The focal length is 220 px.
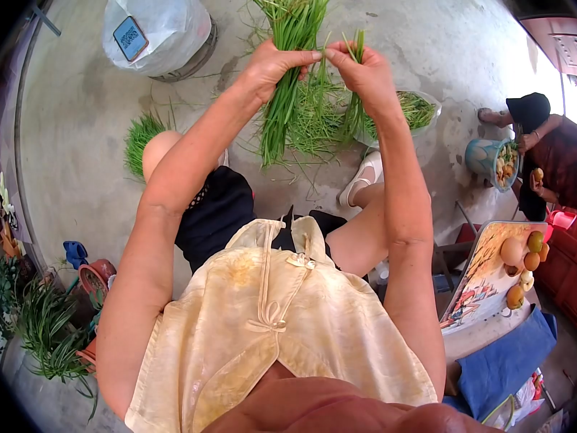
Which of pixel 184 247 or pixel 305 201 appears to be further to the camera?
pixel 305 201

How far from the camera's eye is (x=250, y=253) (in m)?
0.315

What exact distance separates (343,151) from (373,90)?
1.868ft

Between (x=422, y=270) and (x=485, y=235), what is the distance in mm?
283

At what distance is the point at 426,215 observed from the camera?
0.300 m

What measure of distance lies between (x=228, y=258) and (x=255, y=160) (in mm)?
573

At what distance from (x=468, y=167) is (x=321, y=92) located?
2.632ft

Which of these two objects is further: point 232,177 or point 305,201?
point 305,201

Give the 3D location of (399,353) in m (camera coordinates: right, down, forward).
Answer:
(0.113, 0.144, 0.178)

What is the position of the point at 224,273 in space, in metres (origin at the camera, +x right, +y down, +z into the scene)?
(-0.076, 0.067, 0.249)

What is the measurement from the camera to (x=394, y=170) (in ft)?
0.964

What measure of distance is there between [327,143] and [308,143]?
0.071 m

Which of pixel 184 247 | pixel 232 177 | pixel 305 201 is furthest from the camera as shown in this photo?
pixel 305 201

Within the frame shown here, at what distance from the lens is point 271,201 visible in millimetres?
829

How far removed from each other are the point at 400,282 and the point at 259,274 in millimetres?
196

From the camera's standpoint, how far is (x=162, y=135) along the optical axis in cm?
31.0

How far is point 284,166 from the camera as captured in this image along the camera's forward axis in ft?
2.655

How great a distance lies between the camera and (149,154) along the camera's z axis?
1.005 ft

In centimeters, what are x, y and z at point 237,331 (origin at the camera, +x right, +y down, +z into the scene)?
(-5.3, 11.7, 19.9)

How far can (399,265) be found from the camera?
30.5 centimetres

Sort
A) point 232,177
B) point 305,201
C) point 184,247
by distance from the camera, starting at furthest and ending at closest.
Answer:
point 305,201, point 232,177, point 184,247

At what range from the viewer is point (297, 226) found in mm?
570
